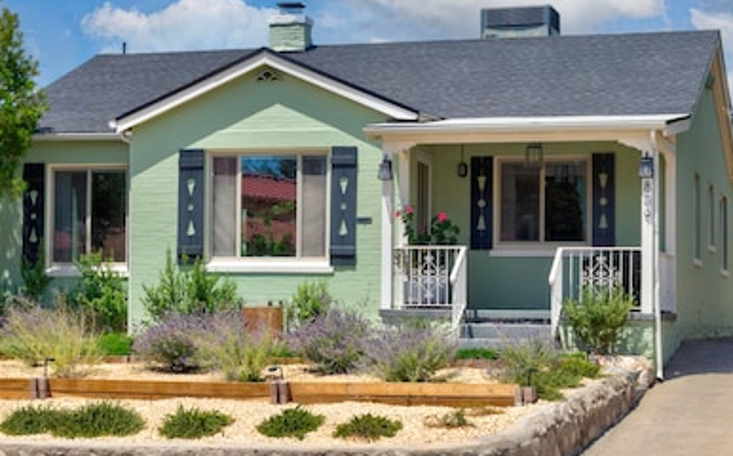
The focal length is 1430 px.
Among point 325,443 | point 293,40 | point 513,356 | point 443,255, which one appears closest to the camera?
point 325,443

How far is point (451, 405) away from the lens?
13030mm

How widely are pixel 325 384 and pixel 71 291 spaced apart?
825 centimetres

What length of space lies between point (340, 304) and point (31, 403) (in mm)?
5952

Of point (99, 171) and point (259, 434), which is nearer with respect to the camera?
point (259, 434)

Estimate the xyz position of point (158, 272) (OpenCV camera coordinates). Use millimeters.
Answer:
(-2820, 605, 19391)

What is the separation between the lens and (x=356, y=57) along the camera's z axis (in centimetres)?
2262

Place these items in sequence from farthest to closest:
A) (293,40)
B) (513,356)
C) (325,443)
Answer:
1. (293,40)
2. (513,356)
3. (325,443)

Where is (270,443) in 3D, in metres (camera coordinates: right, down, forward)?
(-0.78, 1.75, 11.64)

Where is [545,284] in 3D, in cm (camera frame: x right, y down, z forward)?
(239, 75, 1920)

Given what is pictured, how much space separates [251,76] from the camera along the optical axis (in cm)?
1920

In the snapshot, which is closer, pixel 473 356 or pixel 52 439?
pixel 52 439

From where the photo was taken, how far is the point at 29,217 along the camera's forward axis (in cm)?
2066

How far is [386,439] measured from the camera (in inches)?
461

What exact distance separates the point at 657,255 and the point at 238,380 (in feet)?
19.5

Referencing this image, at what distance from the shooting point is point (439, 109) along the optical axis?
1947 cm

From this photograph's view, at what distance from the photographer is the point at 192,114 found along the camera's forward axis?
1936cm

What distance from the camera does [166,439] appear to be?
11.9 m

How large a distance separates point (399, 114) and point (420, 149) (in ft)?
3.70

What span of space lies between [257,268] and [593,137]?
4.74 m

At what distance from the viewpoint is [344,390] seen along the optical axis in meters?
13.2

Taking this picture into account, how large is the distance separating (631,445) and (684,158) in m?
7.19

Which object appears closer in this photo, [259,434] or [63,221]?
[259,434]
